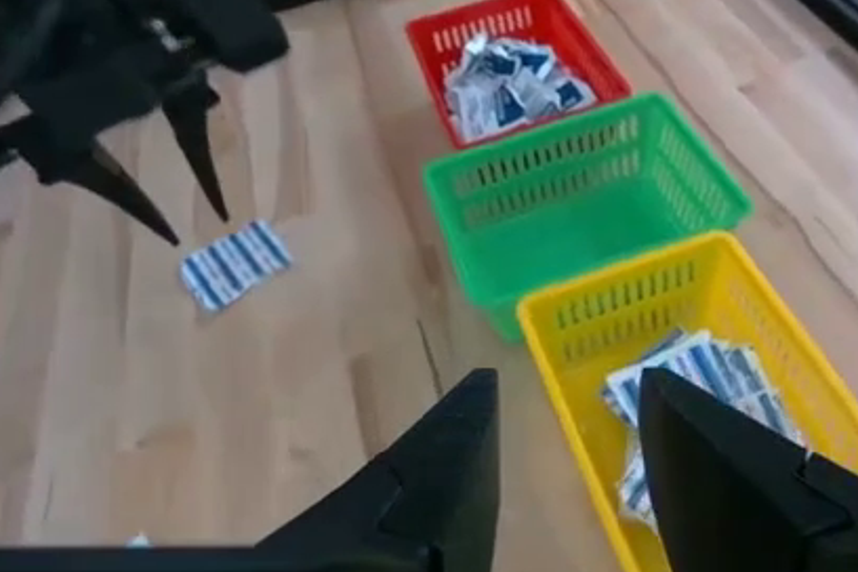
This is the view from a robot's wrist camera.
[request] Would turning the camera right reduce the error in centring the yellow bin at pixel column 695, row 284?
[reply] Yes
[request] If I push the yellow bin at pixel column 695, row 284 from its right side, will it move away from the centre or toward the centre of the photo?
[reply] Toward the centre
